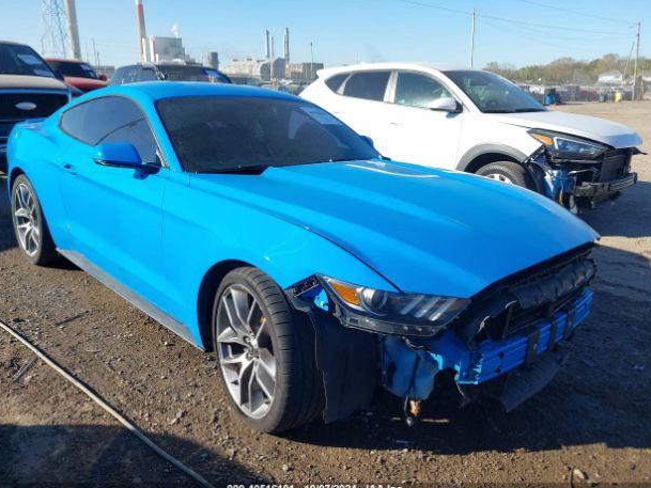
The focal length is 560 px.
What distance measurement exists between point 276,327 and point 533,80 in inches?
3361

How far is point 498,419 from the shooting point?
289 centimetres

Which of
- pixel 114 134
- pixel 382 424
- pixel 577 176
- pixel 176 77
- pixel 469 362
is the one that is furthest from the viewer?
pixel 176 77

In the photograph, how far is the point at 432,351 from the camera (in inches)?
89.0

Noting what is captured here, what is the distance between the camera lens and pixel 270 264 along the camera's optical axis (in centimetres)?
242

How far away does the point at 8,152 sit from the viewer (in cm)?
513

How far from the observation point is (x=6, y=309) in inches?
161

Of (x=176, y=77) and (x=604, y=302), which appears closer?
(x=604, y=302)

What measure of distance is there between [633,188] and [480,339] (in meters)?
7.83

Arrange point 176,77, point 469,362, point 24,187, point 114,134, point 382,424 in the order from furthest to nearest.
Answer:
1. point 176,77
2. point 24,187
3. point 114,134
4. point 382,424
5. point 469,362

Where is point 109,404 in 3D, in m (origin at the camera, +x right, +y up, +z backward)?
(-1.13, -0.84, -2.94)

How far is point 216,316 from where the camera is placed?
9.29 ft

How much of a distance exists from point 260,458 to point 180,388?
2.52 feet

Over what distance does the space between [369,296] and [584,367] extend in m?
1.92

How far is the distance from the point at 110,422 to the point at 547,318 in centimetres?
217

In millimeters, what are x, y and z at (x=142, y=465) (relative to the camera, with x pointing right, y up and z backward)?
(-809, -979, -2492)

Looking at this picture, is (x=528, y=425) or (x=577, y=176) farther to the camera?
(x=577, y=176)

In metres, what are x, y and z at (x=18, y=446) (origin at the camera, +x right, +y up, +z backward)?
(-1.42, -0.94, -2.60)

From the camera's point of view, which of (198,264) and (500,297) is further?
(198,264)

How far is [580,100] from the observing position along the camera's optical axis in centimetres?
5266

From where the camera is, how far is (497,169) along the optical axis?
633cm

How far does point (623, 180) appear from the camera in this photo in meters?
6.28

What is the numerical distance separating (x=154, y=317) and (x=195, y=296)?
1.73 feet
